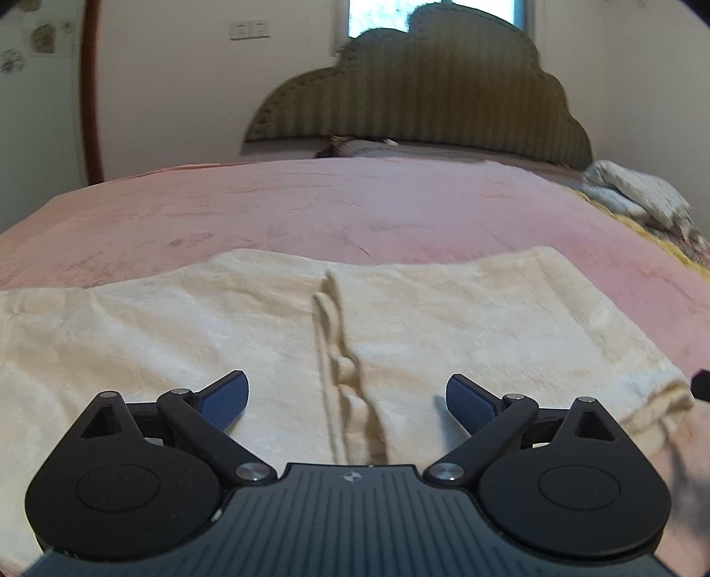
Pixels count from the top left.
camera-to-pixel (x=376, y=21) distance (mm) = 1099
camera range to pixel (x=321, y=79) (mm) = 1162
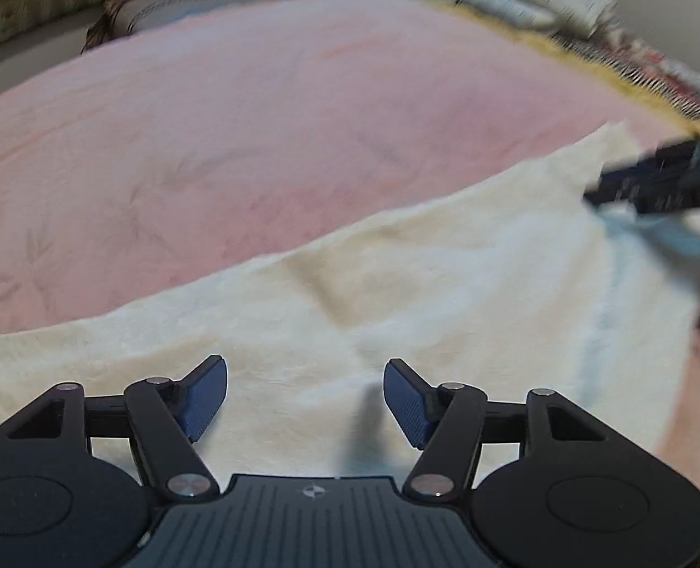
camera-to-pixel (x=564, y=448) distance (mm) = 69
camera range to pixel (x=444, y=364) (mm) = 178
